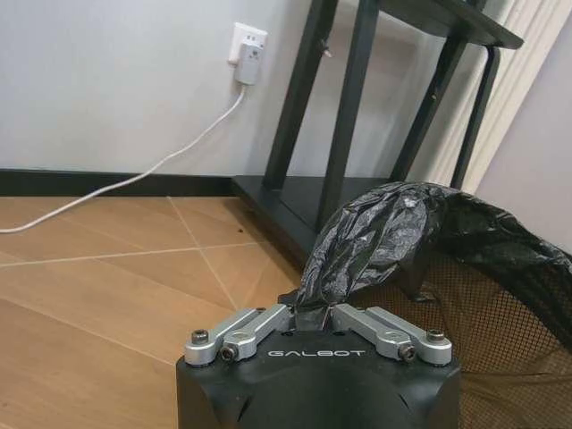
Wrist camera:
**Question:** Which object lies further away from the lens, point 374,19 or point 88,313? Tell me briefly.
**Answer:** It would be point 374,19.

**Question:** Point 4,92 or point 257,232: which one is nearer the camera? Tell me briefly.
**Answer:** Should be point 4,92.

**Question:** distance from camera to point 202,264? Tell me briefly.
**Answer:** 0.702 m or so.

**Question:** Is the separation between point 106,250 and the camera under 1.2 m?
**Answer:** yep

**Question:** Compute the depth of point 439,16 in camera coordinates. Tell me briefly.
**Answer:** Maybe 0.765 m.

